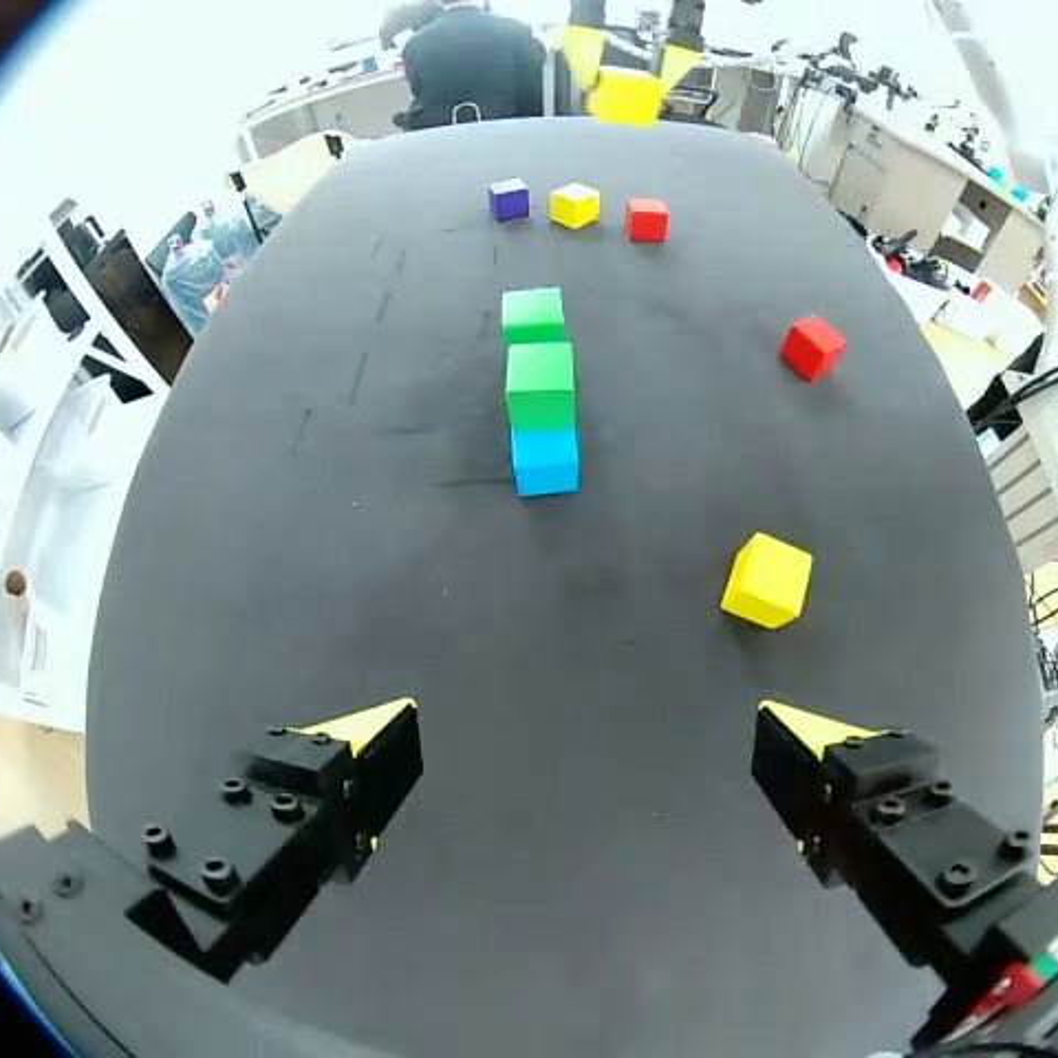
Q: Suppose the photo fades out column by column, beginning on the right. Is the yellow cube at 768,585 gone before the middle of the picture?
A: yes
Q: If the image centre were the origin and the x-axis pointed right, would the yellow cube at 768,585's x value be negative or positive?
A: positive
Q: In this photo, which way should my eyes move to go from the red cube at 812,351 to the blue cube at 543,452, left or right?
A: left
